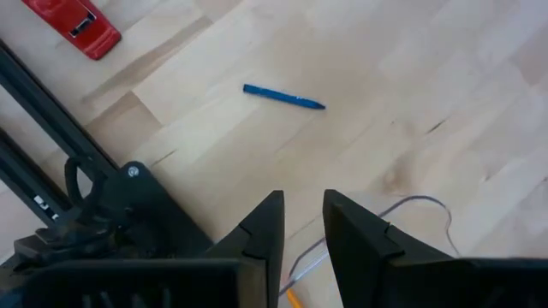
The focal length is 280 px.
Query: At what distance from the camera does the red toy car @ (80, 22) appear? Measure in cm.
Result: 23.9 cm
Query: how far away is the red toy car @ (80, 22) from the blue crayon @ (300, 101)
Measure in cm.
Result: 21.1 cm
